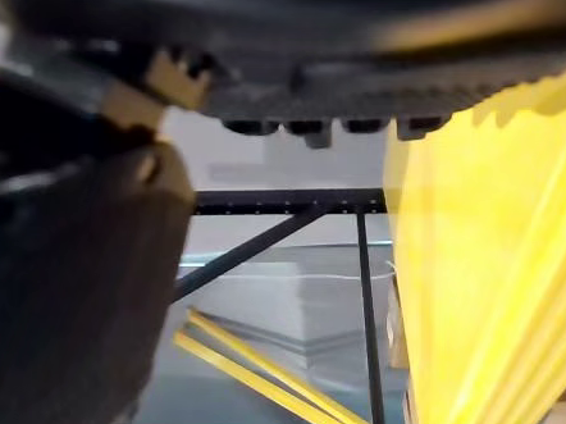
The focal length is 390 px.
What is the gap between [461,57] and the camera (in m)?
0.055

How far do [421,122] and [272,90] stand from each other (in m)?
0.038

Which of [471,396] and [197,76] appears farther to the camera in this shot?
[471,396]

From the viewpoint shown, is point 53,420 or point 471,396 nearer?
point 53,420

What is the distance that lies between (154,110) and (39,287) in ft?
0.099

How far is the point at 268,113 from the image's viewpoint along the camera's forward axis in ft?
0.238

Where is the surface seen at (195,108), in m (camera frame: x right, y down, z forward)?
(-0.015, -0.018, 0.067)

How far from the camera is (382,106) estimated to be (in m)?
0.068

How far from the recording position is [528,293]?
0.170 m

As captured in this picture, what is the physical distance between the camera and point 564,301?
0.505 ft

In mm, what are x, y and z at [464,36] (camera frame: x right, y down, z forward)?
(25, -24, 53)

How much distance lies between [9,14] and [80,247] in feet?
0.107

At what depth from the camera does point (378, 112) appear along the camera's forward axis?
7.0 cm

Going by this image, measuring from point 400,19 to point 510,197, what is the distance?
0.164 metres

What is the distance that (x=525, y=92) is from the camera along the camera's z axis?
17.1 cm

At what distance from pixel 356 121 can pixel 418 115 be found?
12 mm

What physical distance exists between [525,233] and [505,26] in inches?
5.77

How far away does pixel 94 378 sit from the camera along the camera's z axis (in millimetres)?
64

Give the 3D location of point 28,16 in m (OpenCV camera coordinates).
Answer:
(-0.034, -0.026, 0.051)

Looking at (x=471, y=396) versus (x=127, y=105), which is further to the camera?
(x=471, y=396)

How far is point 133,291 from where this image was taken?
0.066 meters
